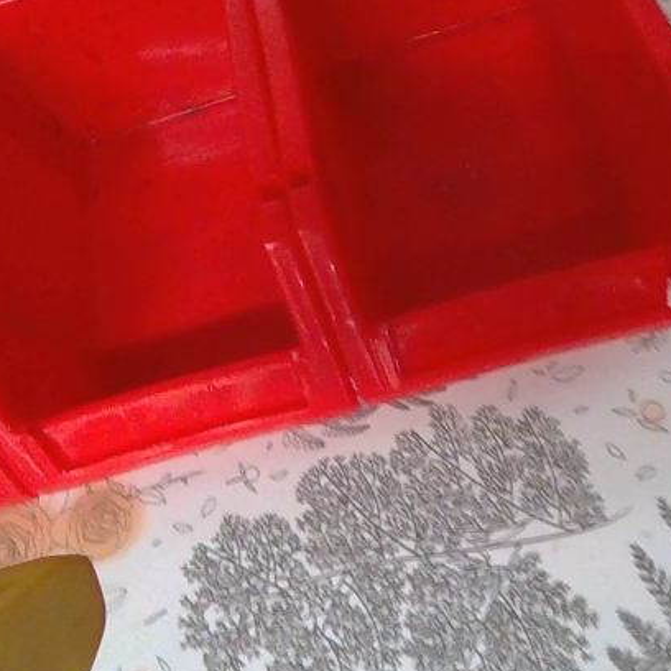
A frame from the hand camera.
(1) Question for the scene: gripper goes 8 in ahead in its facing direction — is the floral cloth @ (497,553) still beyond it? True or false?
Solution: False
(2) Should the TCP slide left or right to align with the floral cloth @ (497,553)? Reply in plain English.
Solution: Aligning the TCP with the floral cloth @ (497,553) requires a shift to the right.
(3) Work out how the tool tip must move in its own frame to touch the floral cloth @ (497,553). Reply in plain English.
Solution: The TCP reaches the floral cloth @ (497,553) after a tool-frame translation of 1.2 in right, 3.5 in down and 3.9 in forward.
